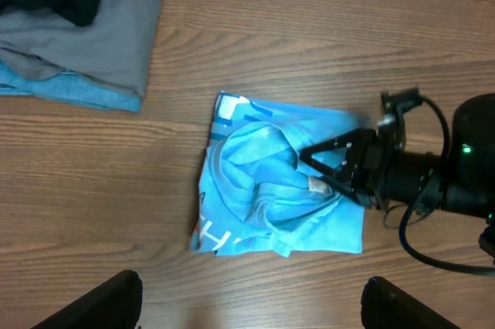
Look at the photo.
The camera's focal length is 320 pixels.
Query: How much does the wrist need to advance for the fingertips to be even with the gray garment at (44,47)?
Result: 28.1 cm
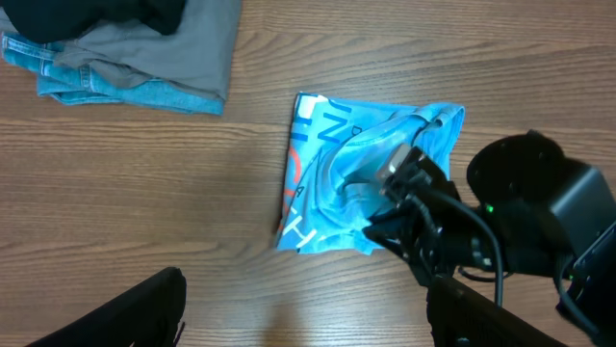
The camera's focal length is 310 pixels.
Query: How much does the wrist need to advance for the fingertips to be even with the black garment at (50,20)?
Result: 26.2 cm
